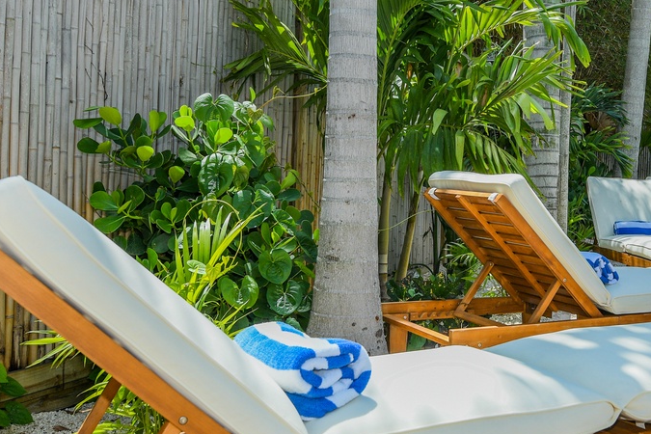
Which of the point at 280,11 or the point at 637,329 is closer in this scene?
the point at 637,329

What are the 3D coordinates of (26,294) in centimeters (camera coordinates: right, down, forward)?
(-50, 13, 164)

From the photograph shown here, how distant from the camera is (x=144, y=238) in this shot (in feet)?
11.9

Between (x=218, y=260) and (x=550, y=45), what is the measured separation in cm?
305

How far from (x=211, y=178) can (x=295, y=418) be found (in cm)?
178

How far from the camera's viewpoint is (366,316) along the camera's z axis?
3297mm

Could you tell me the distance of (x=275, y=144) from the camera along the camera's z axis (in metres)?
4.76

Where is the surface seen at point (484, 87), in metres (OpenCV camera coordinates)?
(0.80, -0.65, 4.26)

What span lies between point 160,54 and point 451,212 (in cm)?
152

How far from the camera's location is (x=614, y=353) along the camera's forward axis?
2280 millimetres

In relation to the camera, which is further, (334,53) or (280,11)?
(280,11)

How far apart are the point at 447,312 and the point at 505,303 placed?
334 millimetres

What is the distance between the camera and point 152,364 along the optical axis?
5.64 feet

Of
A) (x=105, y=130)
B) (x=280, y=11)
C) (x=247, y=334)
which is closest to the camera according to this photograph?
(x=247, y=334)

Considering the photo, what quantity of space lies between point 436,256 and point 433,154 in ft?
5.88

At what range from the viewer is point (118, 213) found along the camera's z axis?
351 centimetres

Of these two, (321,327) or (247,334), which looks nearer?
(247,334)

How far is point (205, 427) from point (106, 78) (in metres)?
2.46

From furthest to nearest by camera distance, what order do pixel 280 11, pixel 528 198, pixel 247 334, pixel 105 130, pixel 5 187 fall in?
1. pixel 280 11
2. pixel 105 130
3. pixel 528 198
4. pixel 247 334
5. pixel 5 187

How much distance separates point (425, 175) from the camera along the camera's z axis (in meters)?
4.12

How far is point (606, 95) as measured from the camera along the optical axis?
30.5ft

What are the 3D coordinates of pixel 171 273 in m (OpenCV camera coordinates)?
(-0.55, 0.21, 3.43)

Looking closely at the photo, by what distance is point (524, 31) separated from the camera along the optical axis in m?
5.60
